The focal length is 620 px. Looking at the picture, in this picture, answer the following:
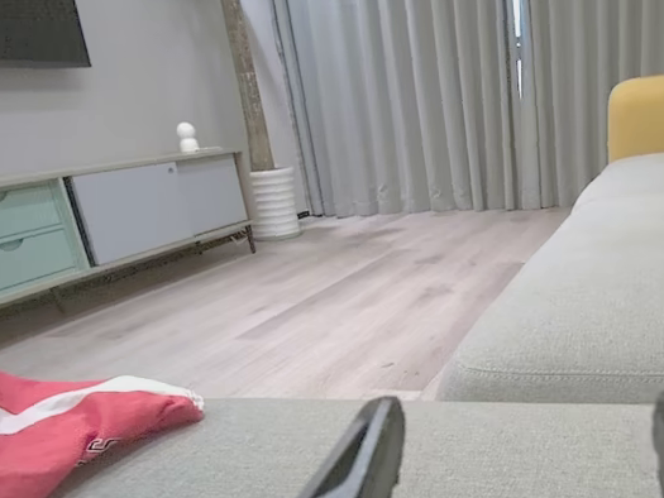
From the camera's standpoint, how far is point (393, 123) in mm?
3988

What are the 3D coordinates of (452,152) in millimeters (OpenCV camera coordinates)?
(709, -585, 3848)

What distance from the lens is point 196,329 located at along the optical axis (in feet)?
7.174

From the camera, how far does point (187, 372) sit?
178.0cm

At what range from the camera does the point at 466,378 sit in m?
0.653

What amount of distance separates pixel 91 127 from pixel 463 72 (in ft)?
6.210

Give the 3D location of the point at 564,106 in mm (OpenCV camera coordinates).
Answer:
(1275, -817, 3473)

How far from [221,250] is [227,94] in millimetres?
887

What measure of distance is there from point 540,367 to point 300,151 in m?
3.772

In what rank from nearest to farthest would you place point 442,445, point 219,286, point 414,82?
point 442,445, point 219,286, point 414,82

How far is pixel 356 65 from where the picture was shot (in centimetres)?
402.1

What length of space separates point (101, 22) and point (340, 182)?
152.8 centimetres

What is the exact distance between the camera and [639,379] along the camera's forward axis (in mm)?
556

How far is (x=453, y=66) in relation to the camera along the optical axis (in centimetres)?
374.6

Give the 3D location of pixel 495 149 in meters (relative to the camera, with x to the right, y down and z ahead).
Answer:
(0.940, -0.597, 3.718)

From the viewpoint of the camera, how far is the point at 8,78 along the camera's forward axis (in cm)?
278.3

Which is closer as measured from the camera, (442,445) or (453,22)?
(442,445)

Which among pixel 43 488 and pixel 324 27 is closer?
pixel 43 488

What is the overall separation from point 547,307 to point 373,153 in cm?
342.3

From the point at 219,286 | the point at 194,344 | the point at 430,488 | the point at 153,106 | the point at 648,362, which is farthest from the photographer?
the point at 153,106

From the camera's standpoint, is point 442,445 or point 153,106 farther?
point 153,106

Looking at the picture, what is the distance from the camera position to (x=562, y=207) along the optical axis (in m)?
3.496

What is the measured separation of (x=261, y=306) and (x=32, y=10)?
1384 millimetres
